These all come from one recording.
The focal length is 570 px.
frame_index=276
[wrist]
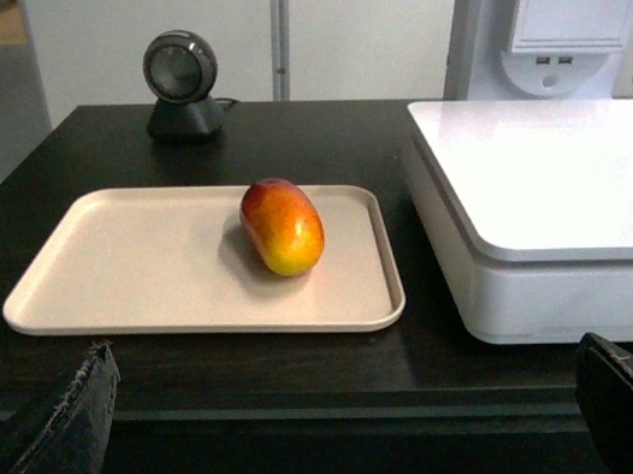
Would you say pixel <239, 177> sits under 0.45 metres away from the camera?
Nope.

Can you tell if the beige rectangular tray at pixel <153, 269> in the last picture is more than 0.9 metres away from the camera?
Nope.

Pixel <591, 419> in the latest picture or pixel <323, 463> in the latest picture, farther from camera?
Pixel <323, 463> in the latest picture.

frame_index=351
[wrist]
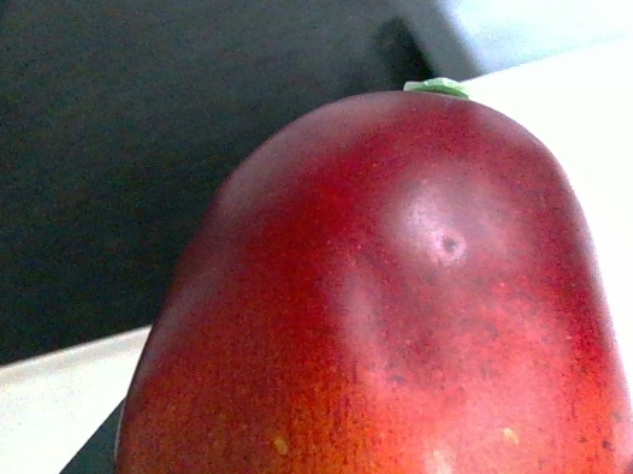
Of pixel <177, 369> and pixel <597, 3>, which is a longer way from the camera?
Pixel <597, 3>.

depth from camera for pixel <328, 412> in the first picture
0.374 metres.

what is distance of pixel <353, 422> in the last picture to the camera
0.061 metres.

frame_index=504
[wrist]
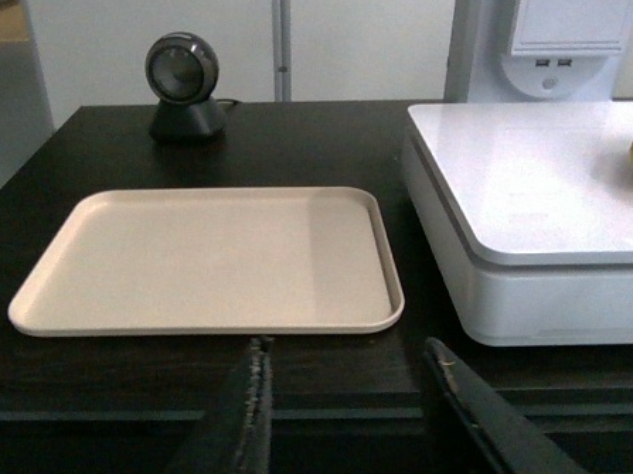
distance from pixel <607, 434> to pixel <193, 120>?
0.568 metres.

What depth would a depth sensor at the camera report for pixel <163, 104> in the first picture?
0.726 metres.

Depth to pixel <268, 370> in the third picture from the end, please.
0.388 metres.

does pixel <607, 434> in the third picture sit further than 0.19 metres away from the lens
Yep.

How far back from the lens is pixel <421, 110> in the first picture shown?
0.566 metres.

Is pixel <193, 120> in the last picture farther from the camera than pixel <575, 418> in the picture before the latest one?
Yep.

